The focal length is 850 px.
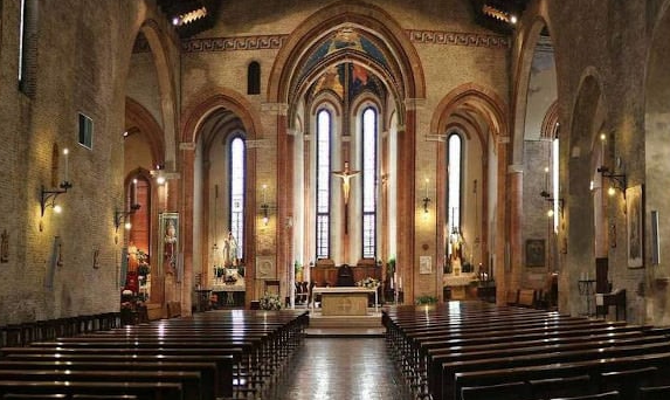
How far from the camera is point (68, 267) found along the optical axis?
1932 cm

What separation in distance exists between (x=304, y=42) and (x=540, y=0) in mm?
9466

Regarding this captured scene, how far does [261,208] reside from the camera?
31767 millimetres

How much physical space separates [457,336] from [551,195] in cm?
1513

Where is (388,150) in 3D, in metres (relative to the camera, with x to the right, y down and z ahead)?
(2.62, -2.42, 41.21)

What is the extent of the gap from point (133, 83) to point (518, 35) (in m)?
14.0

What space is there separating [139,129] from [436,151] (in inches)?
467

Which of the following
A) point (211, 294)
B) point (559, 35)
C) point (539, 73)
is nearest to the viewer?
point (559, 35)

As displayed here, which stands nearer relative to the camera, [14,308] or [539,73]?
[14,308]

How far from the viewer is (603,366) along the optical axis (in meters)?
7.81

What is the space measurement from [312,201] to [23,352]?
110 feet

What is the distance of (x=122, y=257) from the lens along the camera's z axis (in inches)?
922

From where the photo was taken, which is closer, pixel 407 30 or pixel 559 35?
pixel 559 35

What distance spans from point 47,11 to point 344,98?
2549 centimetres

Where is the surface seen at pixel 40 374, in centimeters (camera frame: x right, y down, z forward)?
(-260, 154, 748)

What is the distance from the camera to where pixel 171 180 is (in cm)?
3148

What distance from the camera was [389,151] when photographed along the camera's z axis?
4111cm

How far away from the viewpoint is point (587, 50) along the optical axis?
20.7 metres

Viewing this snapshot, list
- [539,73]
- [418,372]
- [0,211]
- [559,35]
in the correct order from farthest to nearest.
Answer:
[539,73] > [559,35] > [0,211] > [418,372]

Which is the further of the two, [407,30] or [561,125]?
[407,30]

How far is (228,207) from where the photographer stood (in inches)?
1612

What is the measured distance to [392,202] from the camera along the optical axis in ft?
133

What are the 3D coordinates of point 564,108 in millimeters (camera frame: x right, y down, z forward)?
(6204, -2485, 22856)
